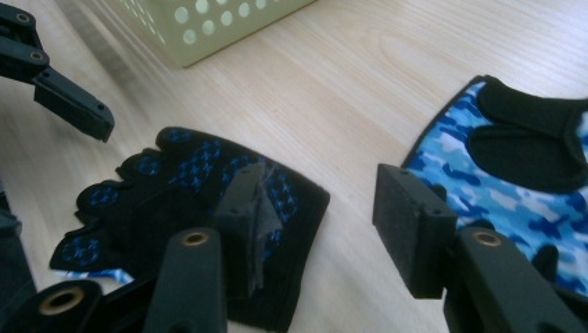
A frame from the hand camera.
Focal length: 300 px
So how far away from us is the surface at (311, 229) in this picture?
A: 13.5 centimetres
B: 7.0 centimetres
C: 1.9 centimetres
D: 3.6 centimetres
A: 13.5 centimetres
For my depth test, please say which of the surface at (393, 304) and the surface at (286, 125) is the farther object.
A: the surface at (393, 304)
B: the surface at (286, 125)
B: the surface at (286, 125)
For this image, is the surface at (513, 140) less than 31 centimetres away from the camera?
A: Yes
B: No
A: Yes
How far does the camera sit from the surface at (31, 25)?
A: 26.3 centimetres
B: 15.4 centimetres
B: 15.4 centimetres
